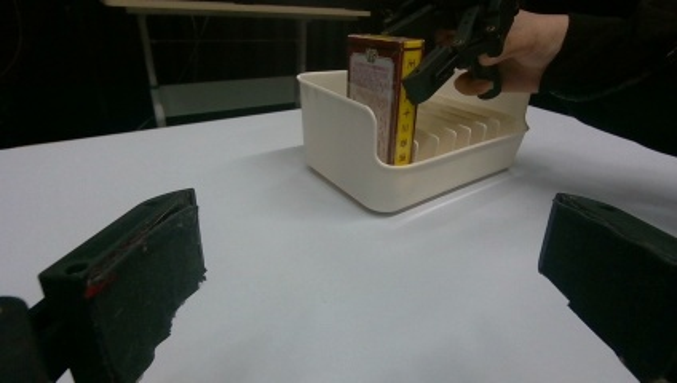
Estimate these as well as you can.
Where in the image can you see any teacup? I can't see the teacup here.
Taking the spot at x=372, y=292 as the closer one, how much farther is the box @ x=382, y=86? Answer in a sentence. The box @ x=382, y=86 is farther from the camera than the spot at x=372, y=292 by 4.3cm.
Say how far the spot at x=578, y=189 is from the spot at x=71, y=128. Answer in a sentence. The spot at x=578, y=189 and the spot at x=71, y=128 sit about 181.2cm from each other.
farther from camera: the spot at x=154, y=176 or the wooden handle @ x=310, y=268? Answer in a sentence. I can't tell, because I don't see any wooden handle.
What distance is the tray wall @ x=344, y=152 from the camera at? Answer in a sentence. From where the picture was taken, the tray wall @ x=344, y=152 is about 29.0cm away.
